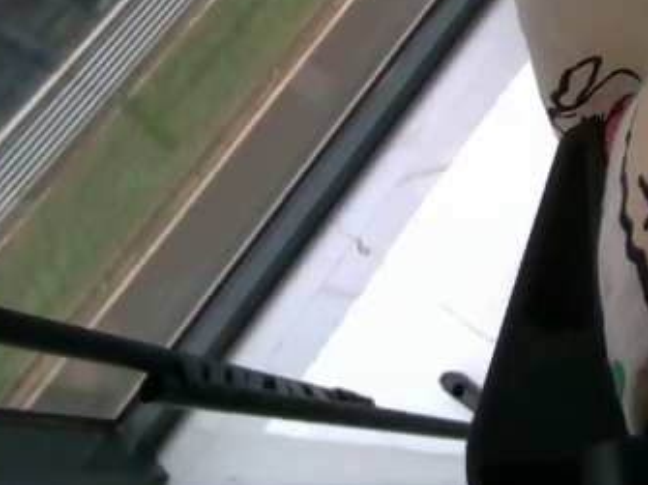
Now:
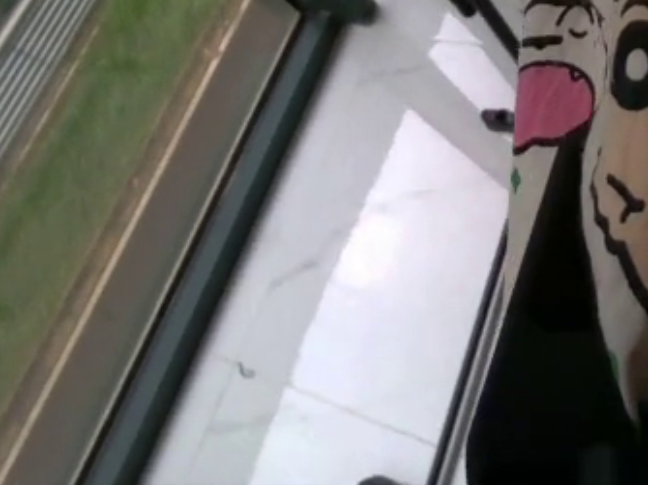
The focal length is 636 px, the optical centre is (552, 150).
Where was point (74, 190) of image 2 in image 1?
[225, 67]
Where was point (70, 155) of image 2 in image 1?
[229, 34]
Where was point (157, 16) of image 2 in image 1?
out of view
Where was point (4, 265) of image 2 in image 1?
[158, 119]
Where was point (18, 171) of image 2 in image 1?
[186, 38]
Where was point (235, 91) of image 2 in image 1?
[375, 11]
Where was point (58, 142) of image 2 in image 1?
[223, 20]
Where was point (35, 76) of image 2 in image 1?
out of view
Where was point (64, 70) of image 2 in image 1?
out of view
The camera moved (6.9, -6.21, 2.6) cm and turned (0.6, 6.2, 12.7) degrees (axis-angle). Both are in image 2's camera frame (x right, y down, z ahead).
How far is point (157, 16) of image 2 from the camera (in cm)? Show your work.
Same point in image 1: out of view, so can't triangulate
Depth ≈ 119.4 cm
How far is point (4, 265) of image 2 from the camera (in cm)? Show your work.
Same point in image 1: (158, 119)
Lens distortion: small
With the camera's turn undone = (158, 119) rotated by (-0.6, -6.2, -12.7) degrees = (60, 226)
Disparity in x = 60 − 4 = 56 px
Pixels from centre = 60 − 552 = -492 px
Depth = (focal length × move right − pixels from centre × move ahead) / disparity = (636 × 6.9 − (-492) × 2.6) / 56 = (4388.4 − (-1279.2)) / 56 = 5667.6 / 56 = 101.2 cm
